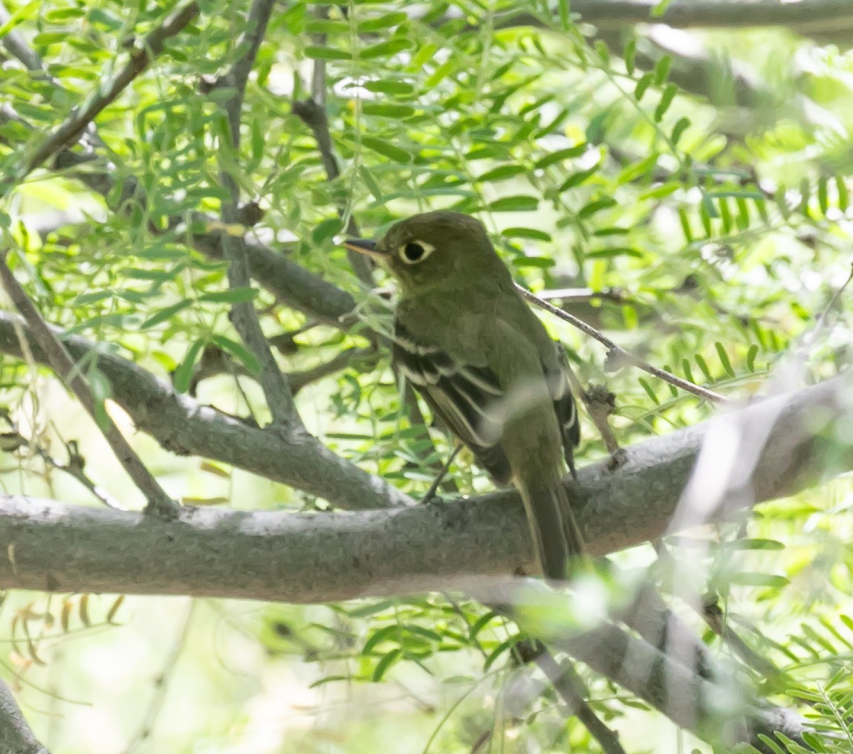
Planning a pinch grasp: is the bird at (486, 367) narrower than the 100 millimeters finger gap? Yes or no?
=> yes
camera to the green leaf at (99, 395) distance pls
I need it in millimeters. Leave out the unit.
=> 358
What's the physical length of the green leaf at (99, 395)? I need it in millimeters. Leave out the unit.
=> 15
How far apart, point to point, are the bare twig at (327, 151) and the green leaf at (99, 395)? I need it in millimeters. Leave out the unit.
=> 127
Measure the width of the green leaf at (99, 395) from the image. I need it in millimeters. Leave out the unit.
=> 5
